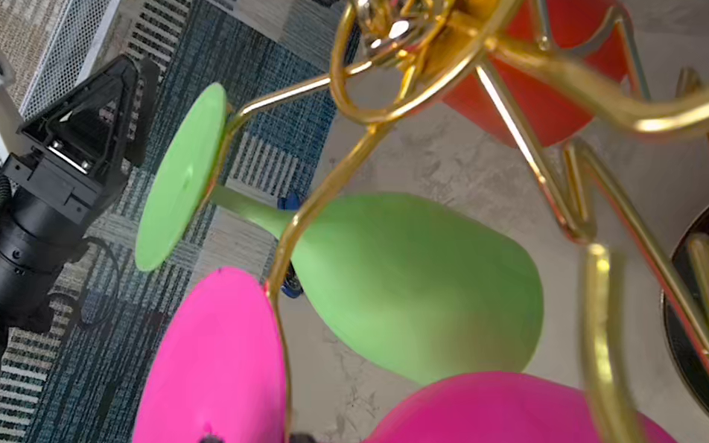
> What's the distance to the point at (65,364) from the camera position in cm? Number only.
64.6
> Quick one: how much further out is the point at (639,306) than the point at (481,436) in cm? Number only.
21.1
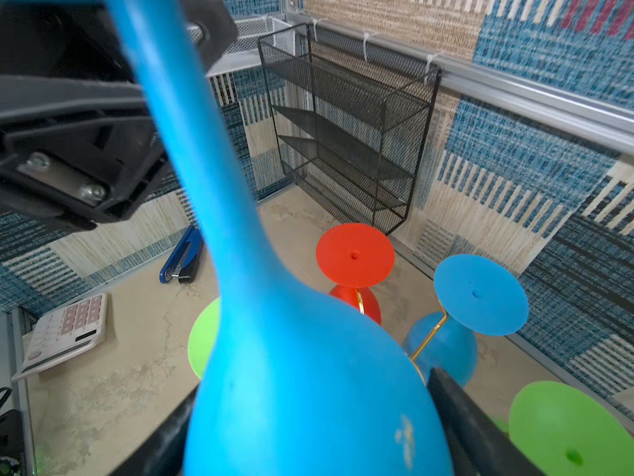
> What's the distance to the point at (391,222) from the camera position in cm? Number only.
60.8
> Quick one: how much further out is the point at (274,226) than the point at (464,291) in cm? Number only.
49.4
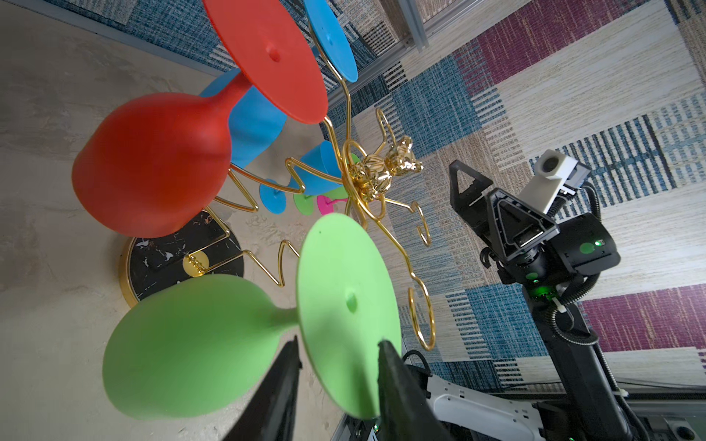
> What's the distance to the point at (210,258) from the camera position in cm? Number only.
36.1
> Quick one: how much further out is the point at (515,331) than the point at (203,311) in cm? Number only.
57.2
